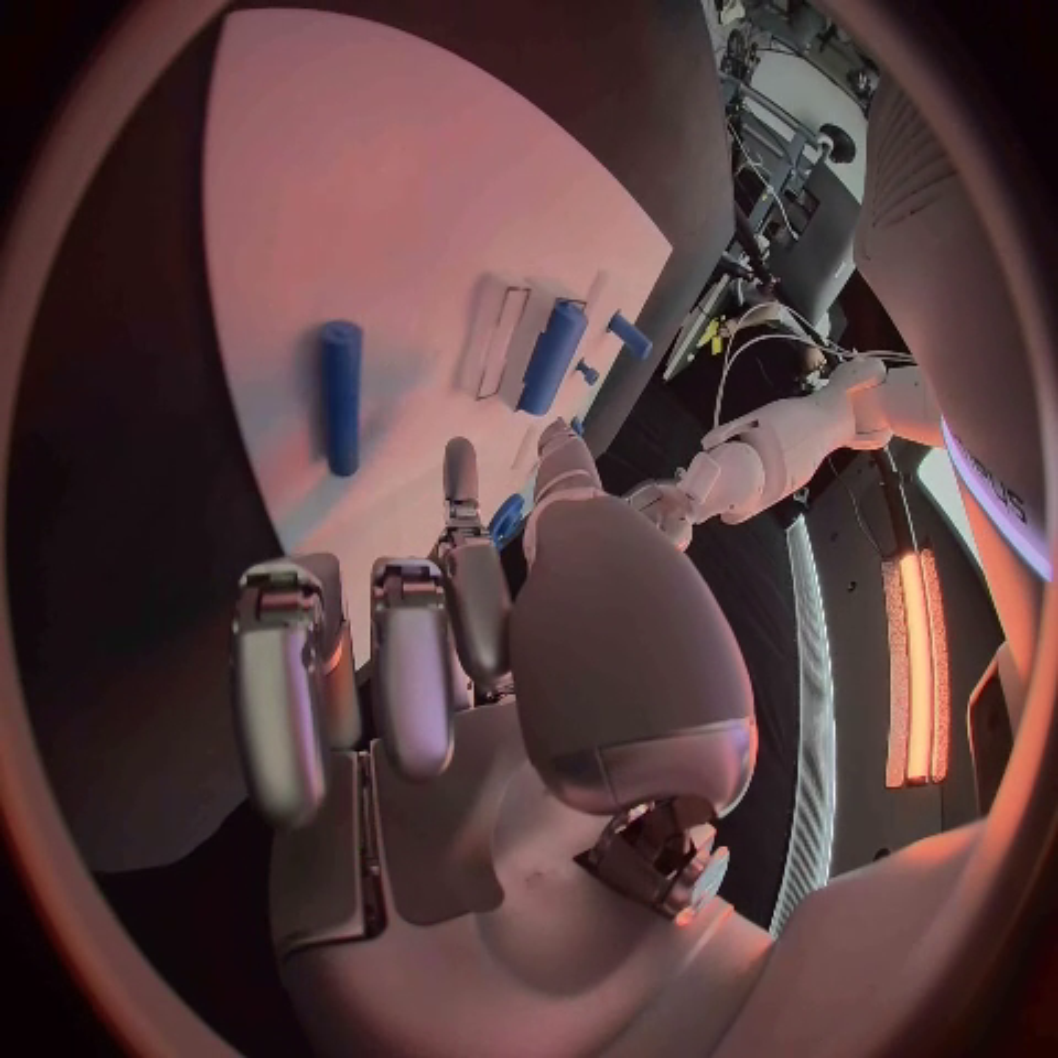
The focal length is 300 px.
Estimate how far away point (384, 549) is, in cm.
19.8
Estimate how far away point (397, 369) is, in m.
0.116
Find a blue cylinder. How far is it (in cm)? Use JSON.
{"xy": [342, 342], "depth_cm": 7.5}
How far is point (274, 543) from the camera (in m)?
0.112
